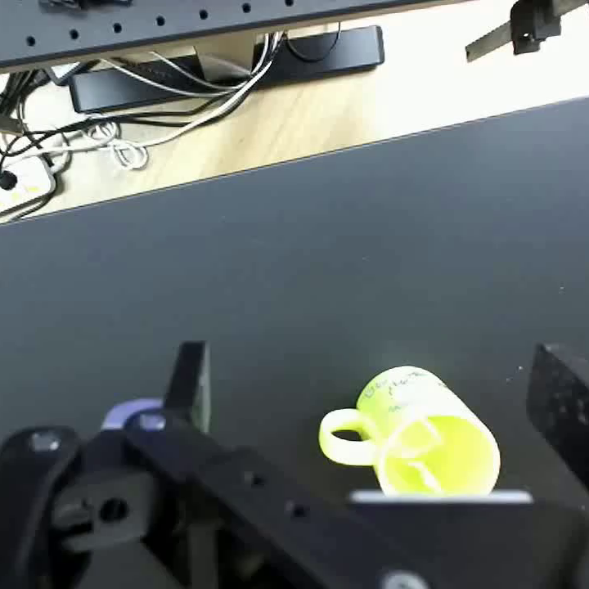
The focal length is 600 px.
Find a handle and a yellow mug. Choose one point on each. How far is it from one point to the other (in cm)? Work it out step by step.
Handle: pixel (350, 452), depth ≈ 44.2 cm
Yellow mug: pixel (426, 447), depth ≈ 47.3 cm
Gap across the image ≈ 6.5 cm
Depth gap = 47.3 − 44.2 = 3.1 cm
Straight-line distance = √(gap across the image² + depth gap²) = √(6.5² + 3.1²) = 7.2 cm
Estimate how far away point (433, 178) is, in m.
0.478
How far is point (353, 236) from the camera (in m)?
0.485
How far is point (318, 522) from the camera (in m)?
0.082
